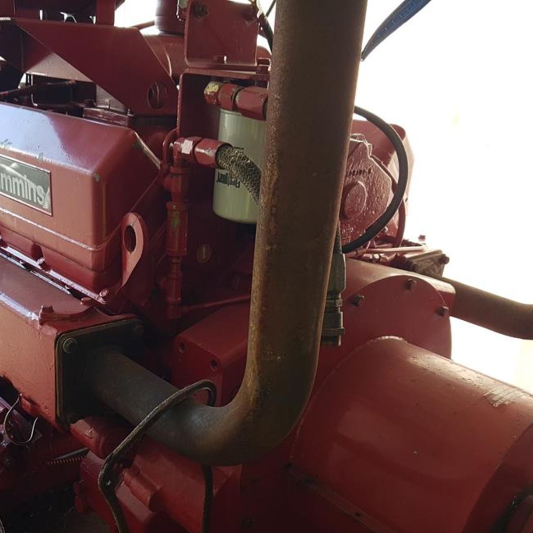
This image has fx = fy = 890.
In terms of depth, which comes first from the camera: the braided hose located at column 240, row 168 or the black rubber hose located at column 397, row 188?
The braided hose
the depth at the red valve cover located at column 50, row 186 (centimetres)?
144.9 cm
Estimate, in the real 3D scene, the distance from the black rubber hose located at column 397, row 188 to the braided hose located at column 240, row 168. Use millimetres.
384 mm
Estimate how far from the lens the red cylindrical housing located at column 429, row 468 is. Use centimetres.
120.1 cm
